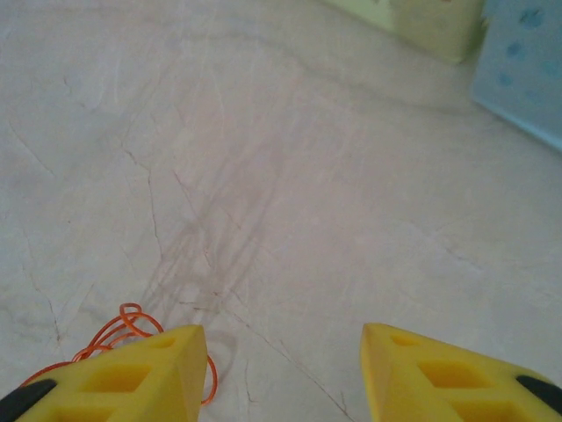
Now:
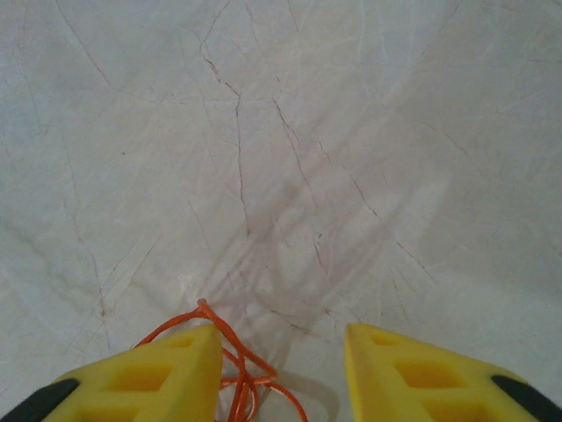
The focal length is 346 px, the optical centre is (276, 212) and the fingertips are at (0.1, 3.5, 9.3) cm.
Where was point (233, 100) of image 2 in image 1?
[145, 174]
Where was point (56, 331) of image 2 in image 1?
[19, 362]
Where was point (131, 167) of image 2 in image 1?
[75, 230]
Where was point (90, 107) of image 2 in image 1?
[41, 195]
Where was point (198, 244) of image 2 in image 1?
[128, 272]
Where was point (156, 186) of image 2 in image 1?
[95, 239]
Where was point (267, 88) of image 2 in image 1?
[167, 163]
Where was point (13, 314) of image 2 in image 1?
out of view
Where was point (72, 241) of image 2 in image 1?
[30, 292]
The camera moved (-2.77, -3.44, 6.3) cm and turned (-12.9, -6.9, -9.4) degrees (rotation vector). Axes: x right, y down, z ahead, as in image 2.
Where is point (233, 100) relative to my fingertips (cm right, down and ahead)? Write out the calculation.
Same point in image 1: (145, 174)
Lens distortion: small
Corrected for the turn = (145, 174) rotated by (12.9, 6.9, 9.4) degrees = (199, 77)
Disparity in x = 199 - 233 = -34 px
Pixels from centre = 199 - 276 = -77 px
Depth = (focal length × move right - pixels from centre × move ahead) / disparity = (346 × (-2.77) - (-77) × 6.3) / (-34) = (-958.42 - (-485.1)) / (-34) = -473.32 / (-34) = 13.9 cm
Right of the camera = (x - centre x) × depth / focal length = (233 - 276) × 13.9 / 346 = -1.7 cm
Down from the camera = (y - centre y) × depth / focal length = (100 - 212) × 13.9 / 346 = -4.5 cm
Offset = (right, down, depth) - fingertips = (-1.7, -4.5, 13.9) - (0.1, 3.5, 9.3) = (-1.8, -8.0, 4.6) cm
Between the fingers? no
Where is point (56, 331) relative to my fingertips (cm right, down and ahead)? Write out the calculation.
Same point in image 1: (19, 362)
Lens distortion: small
Corrected for the turn = (19, 362) rotated by (12.9, 6.9, 9.4) degrees = (78, 235)
Disparity in y = 235 - 331 = -96 px
Pixels from centre = 235 - 212 = 23 px
Depth = (focal length × move down - pixels from centre × move ahead) / disparity = (346 × (-3.44) - 23 × 6.3) / (-96) = (-1190.24 - 144.9) / (-96) = -1335.14 / (-96) = 13.9 cm
Right of the camera = (x - centre x) × depth / focal length = (56 - 276) × 13.9 / 346 = -8.8 cm
Down from the camera = (y - centre y) × depth / focal length = (331 - 212) × 13.9 / 346 = 4.8 cm
Offset = (right, down, depth) - fingertips = (-8.8, 4.8, 13.9) - (0.1, 3.5, 9.3) = (-8.9, 1.3, 4.6) cm
Between the fingers? no
